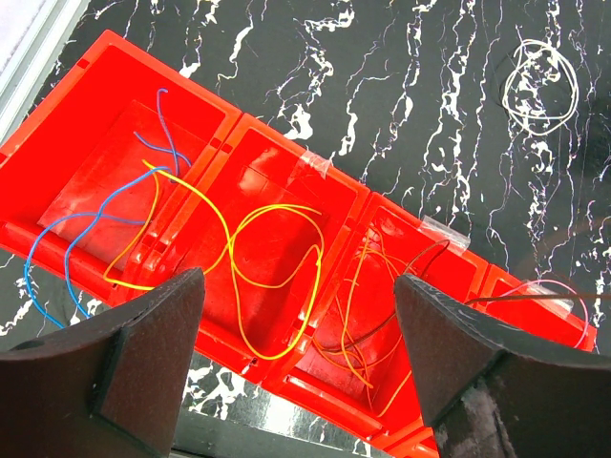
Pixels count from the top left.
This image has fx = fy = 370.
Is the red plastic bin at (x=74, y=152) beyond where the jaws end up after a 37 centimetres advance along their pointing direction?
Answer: nope
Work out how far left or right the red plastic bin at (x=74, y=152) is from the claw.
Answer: That's 0.195 metres to the left.
